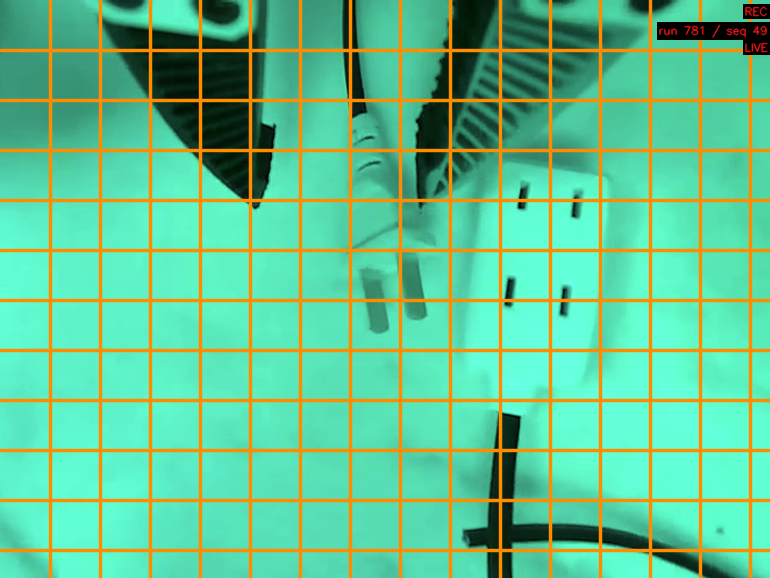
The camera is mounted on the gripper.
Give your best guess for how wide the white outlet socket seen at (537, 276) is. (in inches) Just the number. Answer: 1.3
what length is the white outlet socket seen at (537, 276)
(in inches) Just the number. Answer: 2.5
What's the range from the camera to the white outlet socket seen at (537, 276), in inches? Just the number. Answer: 5.3
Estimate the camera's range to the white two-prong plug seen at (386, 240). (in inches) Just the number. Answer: 5.4
